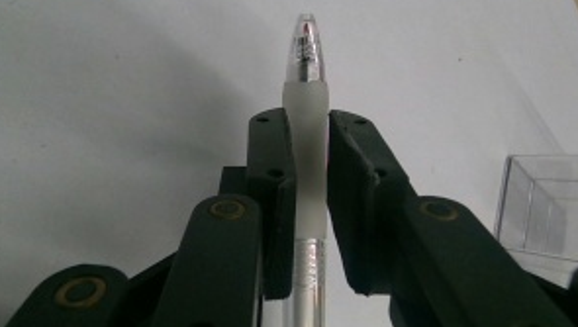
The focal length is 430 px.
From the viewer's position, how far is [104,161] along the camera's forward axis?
10.1 centimetres

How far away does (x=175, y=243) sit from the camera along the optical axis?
11.5 centimetres

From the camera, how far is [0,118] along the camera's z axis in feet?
0.283

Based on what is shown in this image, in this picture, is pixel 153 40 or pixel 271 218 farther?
pixel 153 40

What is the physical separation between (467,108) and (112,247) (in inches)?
7.64

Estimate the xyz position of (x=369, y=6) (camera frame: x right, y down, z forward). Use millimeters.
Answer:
(32, -63, 170)

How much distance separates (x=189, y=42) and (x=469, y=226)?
0.278 ft

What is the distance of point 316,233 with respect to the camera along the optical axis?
0.098 m

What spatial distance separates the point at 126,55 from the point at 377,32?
0.354 ft

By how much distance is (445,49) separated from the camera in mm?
213

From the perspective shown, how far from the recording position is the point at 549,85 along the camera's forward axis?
0.323m

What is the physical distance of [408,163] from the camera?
0.192 metres

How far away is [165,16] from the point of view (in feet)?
0.363

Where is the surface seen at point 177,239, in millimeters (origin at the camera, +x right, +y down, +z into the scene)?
(-30, 21, 115)

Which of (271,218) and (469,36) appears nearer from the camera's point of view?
(271,218)

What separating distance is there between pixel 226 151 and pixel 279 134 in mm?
38

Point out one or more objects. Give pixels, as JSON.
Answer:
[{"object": "clear pen", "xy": [304, 118]}]

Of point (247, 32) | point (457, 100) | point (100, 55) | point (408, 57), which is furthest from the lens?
point (457, 100)
